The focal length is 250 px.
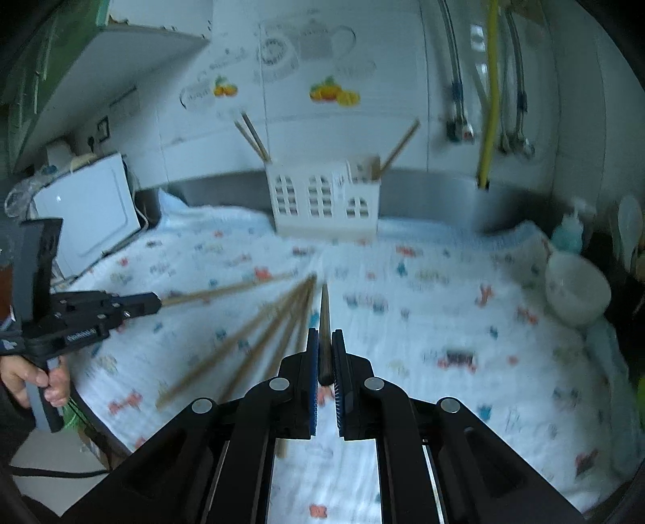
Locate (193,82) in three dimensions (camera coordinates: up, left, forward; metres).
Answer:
(0.458, 0.306, 0.398)

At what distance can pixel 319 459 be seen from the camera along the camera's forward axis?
0.15 metres

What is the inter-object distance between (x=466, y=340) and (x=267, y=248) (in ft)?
1.11

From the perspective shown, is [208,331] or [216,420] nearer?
[216,420]

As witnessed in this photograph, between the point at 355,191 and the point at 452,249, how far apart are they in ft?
0.65

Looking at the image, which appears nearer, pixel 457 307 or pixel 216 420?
pixel 216 420

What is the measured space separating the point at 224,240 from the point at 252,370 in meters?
0.32

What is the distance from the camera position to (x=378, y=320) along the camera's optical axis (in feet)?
0.89

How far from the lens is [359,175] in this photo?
1.356 feet

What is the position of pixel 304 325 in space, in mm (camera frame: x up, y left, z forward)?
(-56, 18, 269)

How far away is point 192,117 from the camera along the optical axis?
1.491 feet

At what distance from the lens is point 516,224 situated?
1.355 feet

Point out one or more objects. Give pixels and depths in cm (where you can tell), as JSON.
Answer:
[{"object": "white appliance", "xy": [89, 209]}, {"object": "holder", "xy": [327, 201], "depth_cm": 39.8}, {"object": "white bowl", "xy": [577, 290]}]

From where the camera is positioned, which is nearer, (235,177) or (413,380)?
(413,380)

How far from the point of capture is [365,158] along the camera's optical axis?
1.298ft

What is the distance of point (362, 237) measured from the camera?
430mm

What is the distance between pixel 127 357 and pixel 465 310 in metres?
0.42

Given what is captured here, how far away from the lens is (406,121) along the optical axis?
391 millimetres
